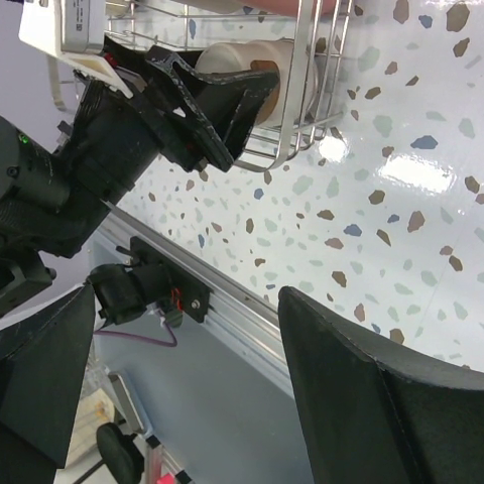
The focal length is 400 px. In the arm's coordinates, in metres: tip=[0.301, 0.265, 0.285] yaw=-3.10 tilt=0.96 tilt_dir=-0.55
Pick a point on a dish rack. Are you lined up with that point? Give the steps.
Dish rack: pixel (258, 155)
Where the gripper would land if lowered vertically: (451, 182)
Error right in the image: about -0.192 m
Error up in the image: about -0.005 m (measured in the arm's xy plane; from this camera angle, the point appears above the landing spot)
Image right, in the arm's axes = (cos(yaw), sin(yaw)) = (cos(-3.10), sin(-3.10)) = (-0.999, -0.042)
Image up, in the arm's axes = (-sin(yaw), cos(yaw)) = (0.042, -0.999)
Move = error right * image right + error up * image up = -0.192 * (-0.999, -0.042) + (-0.005) * (0.042, -0.999) = (0.192, 0.013) m
Target = tip + move = (0.301, 0.265) + (0.192, 0.013) = (0.493, 0.278) m
Length of the move = sqrt(0.192^2 + 0.013^2) = 0.192 m
Lined up (within 0.02 m)? 0.192 >= 0.02, so no
